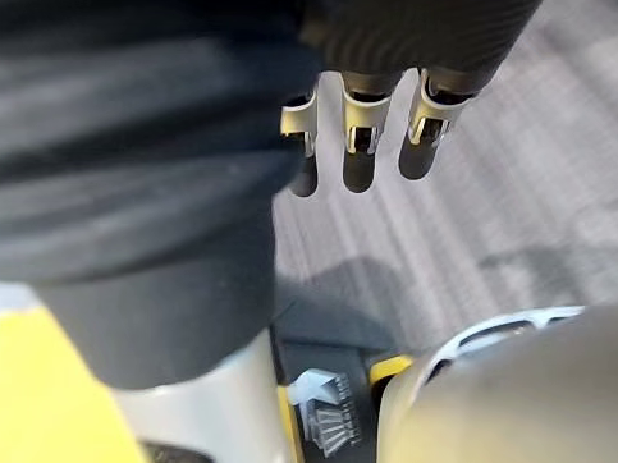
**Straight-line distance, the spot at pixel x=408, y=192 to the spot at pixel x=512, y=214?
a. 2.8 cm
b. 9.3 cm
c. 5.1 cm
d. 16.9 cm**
d. 16.9 cm

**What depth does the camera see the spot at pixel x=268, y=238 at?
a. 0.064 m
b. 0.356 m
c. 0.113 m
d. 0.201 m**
a. 0.064 m

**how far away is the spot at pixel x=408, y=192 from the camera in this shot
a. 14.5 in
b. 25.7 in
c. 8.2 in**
b. 25.7 in

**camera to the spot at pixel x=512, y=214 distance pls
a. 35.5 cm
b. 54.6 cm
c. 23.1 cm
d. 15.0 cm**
b. 54.6 cm

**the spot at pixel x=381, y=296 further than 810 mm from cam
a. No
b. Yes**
a. No

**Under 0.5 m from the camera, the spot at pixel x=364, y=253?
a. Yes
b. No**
b. No

